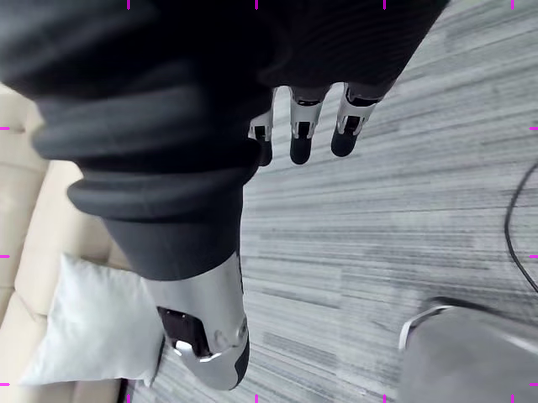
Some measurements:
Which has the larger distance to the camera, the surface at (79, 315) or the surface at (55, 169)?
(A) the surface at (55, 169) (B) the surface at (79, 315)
A
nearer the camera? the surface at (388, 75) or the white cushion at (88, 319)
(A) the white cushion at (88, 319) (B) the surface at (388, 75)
B
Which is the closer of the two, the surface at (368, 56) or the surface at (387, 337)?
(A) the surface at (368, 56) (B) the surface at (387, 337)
A
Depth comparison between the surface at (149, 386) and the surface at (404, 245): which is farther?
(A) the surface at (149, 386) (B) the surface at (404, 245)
A
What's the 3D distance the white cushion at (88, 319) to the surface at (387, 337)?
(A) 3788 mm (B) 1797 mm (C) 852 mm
C
